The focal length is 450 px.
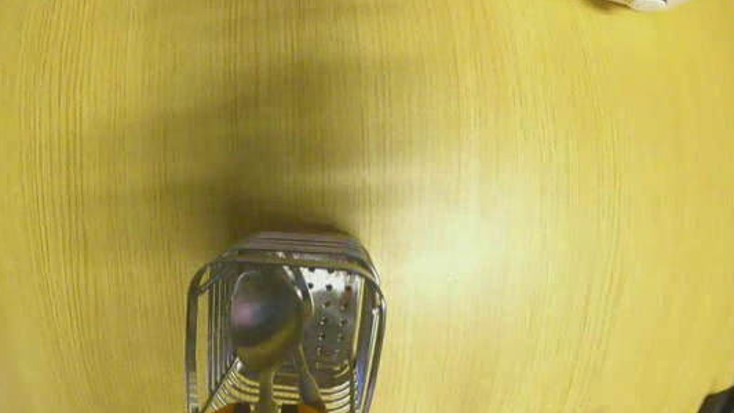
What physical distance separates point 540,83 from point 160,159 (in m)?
0.230

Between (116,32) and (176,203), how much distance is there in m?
0.138

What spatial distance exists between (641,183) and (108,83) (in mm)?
342

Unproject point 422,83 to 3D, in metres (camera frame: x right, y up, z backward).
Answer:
(0.033, 0.078, -0.243)

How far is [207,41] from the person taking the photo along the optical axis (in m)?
0.241

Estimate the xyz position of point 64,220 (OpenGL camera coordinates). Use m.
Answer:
(-0.197, -0.008, -0.249)

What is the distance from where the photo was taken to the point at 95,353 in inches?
10.01

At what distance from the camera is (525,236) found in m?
0.253

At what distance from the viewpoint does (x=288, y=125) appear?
247 mm

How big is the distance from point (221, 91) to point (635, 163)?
0.256 m

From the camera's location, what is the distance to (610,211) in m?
0.250

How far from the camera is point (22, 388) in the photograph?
0.836 ft

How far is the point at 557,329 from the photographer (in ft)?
0.852

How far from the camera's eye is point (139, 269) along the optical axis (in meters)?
0.252
